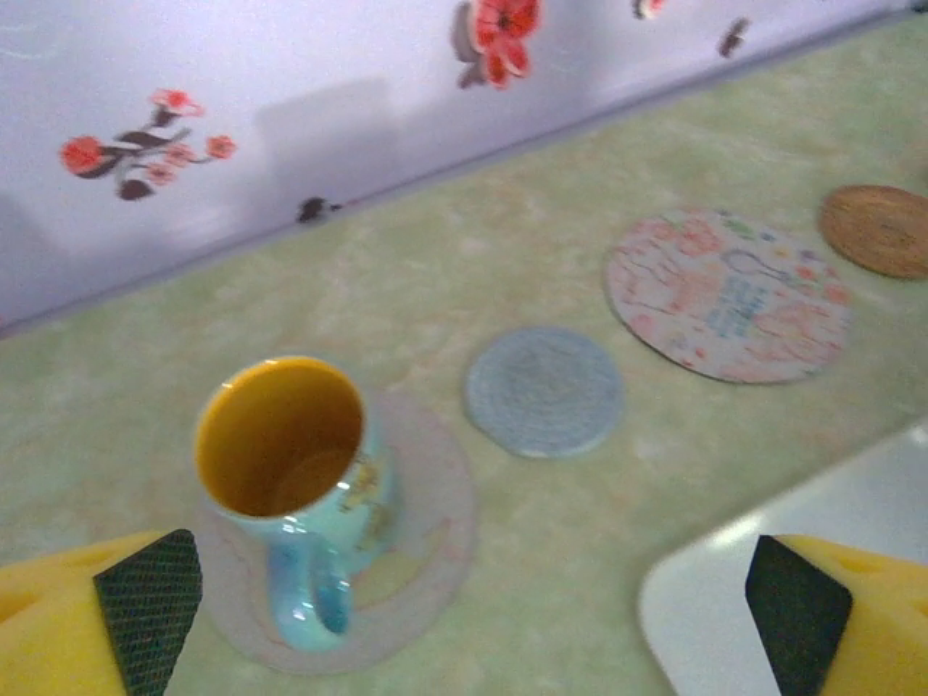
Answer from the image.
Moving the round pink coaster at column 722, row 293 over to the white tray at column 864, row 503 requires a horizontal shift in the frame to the right.
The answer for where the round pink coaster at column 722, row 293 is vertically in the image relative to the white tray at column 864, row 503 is up.
